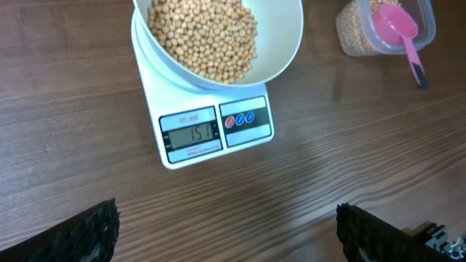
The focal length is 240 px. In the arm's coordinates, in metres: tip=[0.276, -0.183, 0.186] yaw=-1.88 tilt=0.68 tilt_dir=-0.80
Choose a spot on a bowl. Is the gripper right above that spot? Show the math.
Bowl: pixel (279, 14)
Where the gripper would land: (171, 180)
Offset right in the picture ≈ 0.101 m
Offset up in the picture ≈ 0.190 m
Picture right, in the arm's axes = (cos(yaw), sin(yaw)) = (cos(-1.88), sin(-1.88)) = (-0.304, -0.953)
Picture up, in the arm's axes = (-sin(yaw), cos(yaw)) = (0.953, -0.304)
Move = offset right × picture right + offset up × picture up = 0.101 × (-0.304, -0.953) + 0.190 × (0.953, -0.304) = (0.150, -0.154) m
Target = tip + move = (0.276, -0.183) + (0.150, -0.154) = (0.426, -0.337) m
Distance to move = √(0.150² + (-0.154)²) = 0.215 m
Lined up (within 0.02 m)? 0.215 ≥ 0.02, so no
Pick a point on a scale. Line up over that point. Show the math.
Scale: pixel (211, 123)
Where the gripper would land: (171, 180)
Offset right in the picture ≈ 0.042 m
Offset up in the picture ≈ 0.069 m
Picture right, in the arm's axes = (cos(yaw), sin(yaw)) = (cos(-1.88), sin(-1.88)) = (-0.304, -0.953)
Picture up, in the arm's axes = (-sin(yaw), cos(yaw)) = (0.953, -0.304)
Move = offset right × picture right + offset up × picture up = 0.042 × (-0.304, -0.953) + 0.069 × (0.953, -0.304) = (0.053, -0.061) m
Target = tip + move = (0.276, -0.183) + (0.053, -0.061) = (0.329, -0.244) m
Distance to move = √(0.053² + (-0.061)²) = 0.081 m
Lined up already (within 0.02 m)? 0.081 ≥ 0.02, so no
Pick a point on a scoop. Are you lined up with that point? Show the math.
Scoop: pixel (395, 24)
Where the gripper would land: (171, 180)
Offset right in the picture ≈ 0.325 m
Offset up in the picture ≈ 0.241 m
Picture right, in the arm's axes = (cos(yaw), sin(yaw)) = (cos(-1.88), sin(-1.88)) = (-0.304, -0.953)
Picture up, in the arm's axes = (-sin(yaw), cos(yaw)) = (0.953, -0.304)
Move = offset right × picture right + offset up × picture up = 0.325 × (-0.304, -0.953) + 0.241 × (0.953, -0.304) = (0.131, -0.383) m
Target = tip + move = (0.276, -0.183) + (0.131, -0.383) = (0.407, -0.566) m
Distance to move = √(0.131² + (-0.383)²) = 0.405 m
Lined up (within 0.02 m)? 0.405 ≥ 0.02, so no
